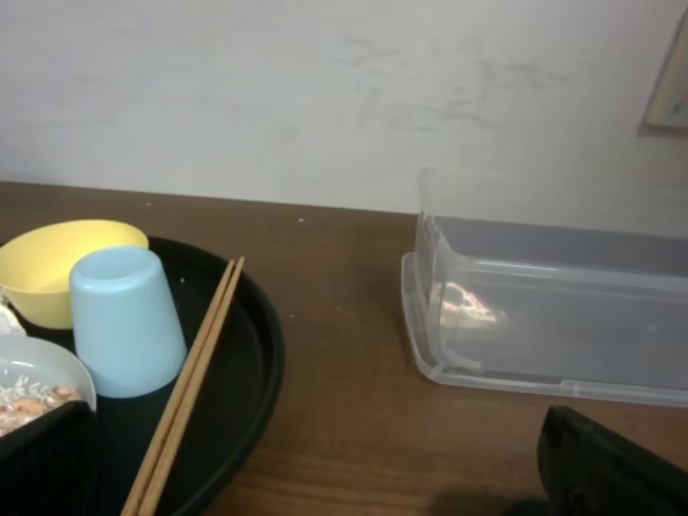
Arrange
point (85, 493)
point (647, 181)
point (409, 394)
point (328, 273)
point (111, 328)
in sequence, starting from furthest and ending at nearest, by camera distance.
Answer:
point (647, 181)
point (328, 273)
point (409, 394)
point (111, 328)
point (85, 493)

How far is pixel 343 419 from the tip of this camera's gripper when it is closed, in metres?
0.233

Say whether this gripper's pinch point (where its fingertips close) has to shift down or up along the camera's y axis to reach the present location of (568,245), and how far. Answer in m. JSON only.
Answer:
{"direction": "up", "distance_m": 0.047}

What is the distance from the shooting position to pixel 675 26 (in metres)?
0.502

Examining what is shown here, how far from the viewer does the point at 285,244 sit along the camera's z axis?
0.529 meters

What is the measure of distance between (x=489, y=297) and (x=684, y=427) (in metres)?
0.169

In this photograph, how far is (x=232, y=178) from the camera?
611 millimetres

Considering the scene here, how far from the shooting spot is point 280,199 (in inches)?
24.59

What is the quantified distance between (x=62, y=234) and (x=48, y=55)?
283mm

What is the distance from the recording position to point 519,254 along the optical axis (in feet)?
1.584

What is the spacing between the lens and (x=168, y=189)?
24.53 inches

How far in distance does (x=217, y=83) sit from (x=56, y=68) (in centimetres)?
20.2

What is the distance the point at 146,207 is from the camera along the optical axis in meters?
0.585

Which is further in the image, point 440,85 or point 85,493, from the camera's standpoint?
point 440,85

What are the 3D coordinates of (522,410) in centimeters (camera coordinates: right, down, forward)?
(12.6, 10.8, 33.7)

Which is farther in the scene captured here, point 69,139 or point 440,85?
point 69,139

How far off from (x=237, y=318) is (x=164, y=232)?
0.198 metres

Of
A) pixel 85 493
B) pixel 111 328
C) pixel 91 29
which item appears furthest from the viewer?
pixel 91 29

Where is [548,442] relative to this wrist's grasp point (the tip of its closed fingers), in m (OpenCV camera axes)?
(0.047, 0.002, 0.000)

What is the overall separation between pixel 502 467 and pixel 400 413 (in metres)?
0.070

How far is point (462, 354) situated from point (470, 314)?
0.040 m

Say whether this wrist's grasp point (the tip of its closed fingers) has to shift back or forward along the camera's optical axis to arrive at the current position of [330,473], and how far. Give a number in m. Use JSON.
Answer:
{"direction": "forward", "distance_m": 0.183}

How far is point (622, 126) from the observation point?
55.9 cm

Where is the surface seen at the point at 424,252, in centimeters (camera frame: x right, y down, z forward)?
(6.3, -0.4, 37.1)

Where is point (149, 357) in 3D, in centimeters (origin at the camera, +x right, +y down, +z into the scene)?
(-13.1, 6.7, 30.6)

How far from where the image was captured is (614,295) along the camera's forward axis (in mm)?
304

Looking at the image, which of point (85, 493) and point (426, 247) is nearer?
point (85, 493)
